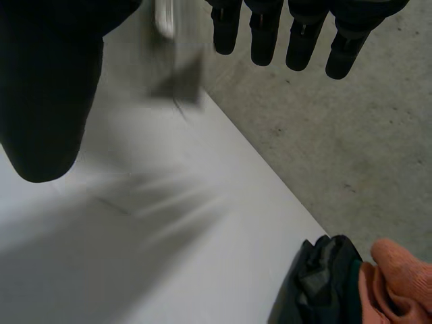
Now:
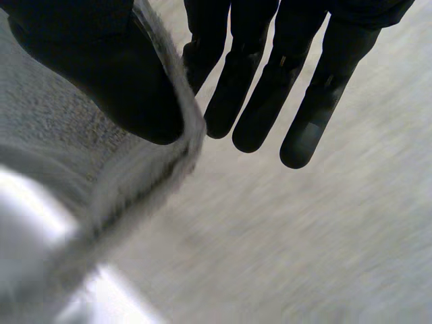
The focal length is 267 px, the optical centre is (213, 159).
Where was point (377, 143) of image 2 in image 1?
out of view
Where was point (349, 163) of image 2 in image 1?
out of view
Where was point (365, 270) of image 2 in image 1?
out of view
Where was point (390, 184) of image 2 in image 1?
out of view
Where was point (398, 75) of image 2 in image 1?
out of view
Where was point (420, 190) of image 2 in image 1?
out of view
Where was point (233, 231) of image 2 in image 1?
[405, 161]
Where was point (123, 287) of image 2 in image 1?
[296, 200]
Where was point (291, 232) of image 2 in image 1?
out of view
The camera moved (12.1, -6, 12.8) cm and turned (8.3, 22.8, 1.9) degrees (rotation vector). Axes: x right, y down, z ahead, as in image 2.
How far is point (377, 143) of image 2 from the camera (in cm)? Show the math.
Match in image 1: out of view, so can't triangulate
Depth: about 53.5 cm
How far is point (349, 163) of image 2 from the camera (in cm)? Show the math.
Match in image 1: out of view, so can't triangulate
Depth: about 53.5 cm
